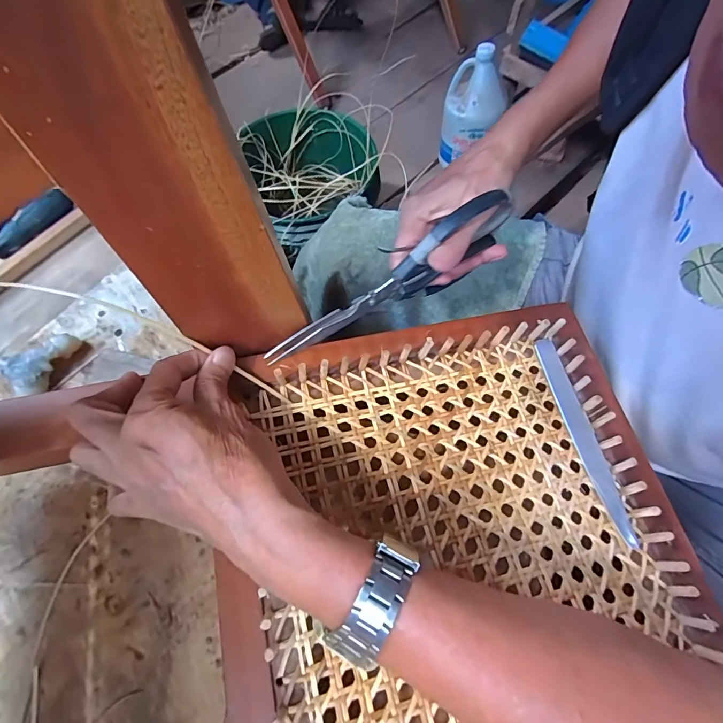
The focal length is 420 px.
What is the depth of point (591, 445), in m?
0.295
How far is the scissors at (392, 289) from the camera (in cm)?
31.1
